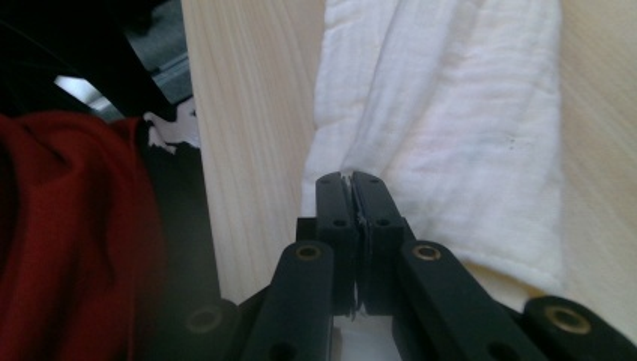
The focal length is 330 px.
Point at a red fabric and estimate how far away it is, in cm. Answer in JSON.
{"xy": [74, 226], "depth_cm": 19.6}
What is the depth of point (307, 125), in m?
0.139
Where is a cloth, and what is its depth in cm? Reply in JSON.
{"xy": [451, 136], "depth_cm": 11.0}
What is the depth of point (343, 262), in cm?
7.7
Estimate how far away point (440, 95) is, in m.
0.123
